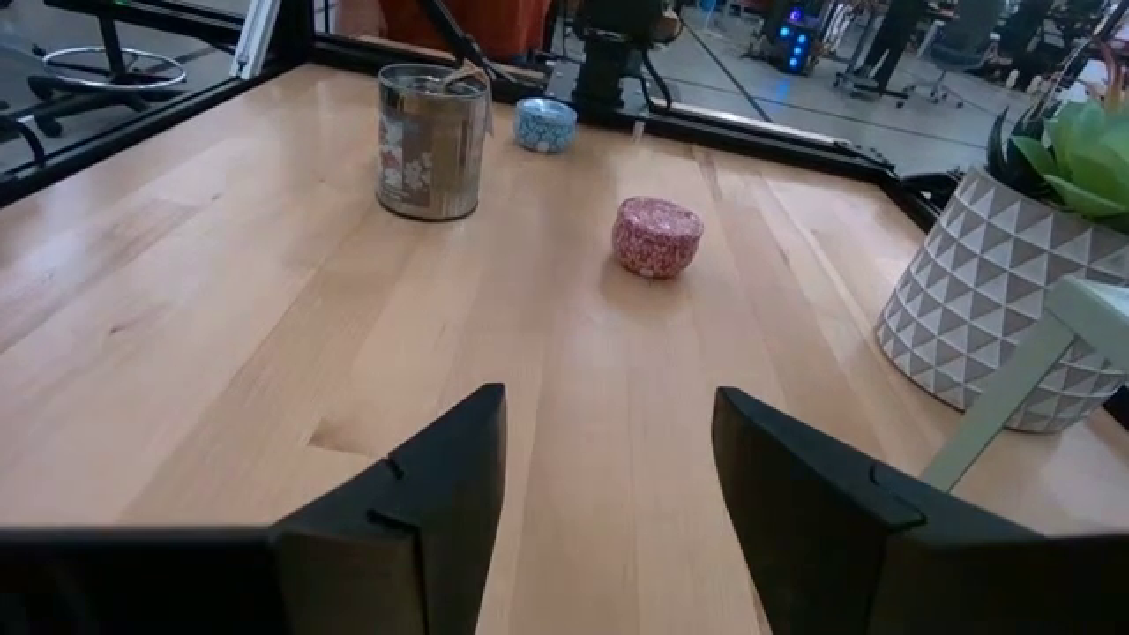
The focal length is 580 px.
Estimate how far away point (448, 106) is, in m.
0.373
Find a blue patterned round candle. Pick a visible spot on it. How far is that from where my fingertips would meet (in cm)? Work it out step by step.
Where the fingertips would meet: pixel (617, 411), depth ≈ 10.9 cm
Blue patterned round candle: pixel (547, 117), depth ≈ 55.3 cm
Forward = object depth - fingertip depth = 55.3 - 10.9 = 44.4 cm
Right of the fingertips ≈ -2.4 cm
Down from the fingertips ≈ -20.7 cm
Straight-line distance = √(forward² + right² + down²) = √(44.4² + (-2.4)² + (-20.7)²) = 49.0 cm
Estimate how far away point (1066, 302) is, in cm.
19.0
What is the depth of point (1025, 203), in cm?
30.3
